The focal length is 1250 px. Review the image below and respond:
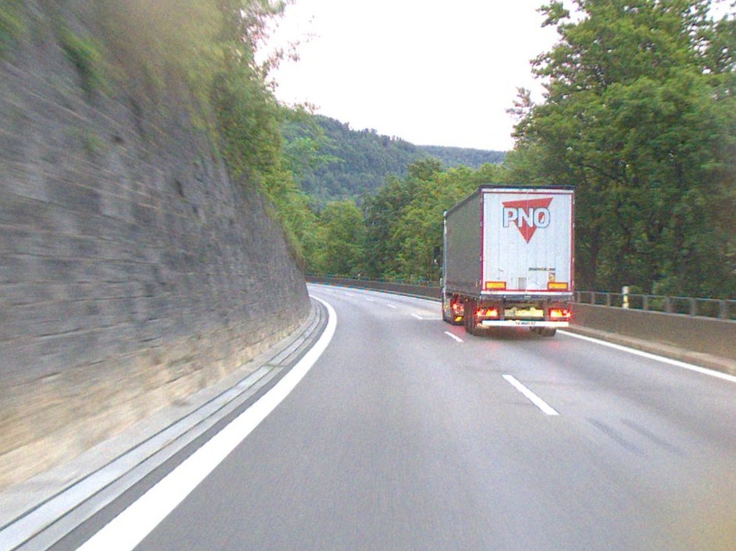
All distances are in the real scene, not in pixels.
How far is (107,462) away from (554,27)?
5394 cm

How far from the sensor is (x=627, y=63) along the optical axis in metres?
58.3

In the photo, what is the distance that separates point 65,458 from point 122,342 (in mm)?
3077

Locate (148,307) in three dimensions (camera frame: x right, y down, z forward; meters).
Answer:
(-2.56, 0.35, 14.67)

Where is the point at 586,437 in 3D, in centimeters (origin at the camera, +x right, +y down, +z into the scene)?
(216, 154, 1230)

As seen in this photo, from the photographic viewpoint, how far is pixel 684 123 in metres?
48.4

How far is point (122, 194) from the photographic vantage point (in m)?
14.7

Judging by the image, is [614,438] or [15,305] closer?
[15,305]

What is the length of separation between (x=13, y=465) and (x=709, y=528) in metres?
4.73

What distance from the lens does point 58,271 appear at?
440 inches

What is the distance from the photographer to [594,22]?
5759 centimetres

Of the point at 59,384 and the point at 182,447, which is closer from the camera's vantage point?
the point at 59,384

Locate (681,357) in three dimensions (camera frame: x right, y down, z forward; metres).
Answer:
(6.46, 1.61, 25.51)

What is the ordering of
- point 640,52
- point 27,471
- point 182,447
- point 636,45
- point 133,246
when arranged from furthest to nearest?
point 640,52 > point 636,45 > point 133,246 > point 182,447 > point 27,471

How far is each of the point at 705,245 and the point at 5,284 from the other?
4011 centimetres

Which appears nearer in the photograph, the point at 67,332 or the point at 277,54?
the point at 67,332

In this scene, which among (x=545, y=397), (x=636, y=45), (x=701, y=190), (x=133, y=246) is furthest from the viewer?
(x=636, y=45)

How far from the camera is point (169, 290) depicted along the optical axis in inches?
639

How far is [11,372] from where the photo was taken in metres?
9.29

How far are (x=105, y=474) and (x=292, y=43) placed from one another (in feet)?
66.6

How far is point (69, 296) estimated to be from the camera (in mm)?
11306

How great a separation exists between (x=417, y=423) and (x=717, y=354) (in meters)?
13.4

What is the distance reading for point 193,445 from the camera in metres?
11.7
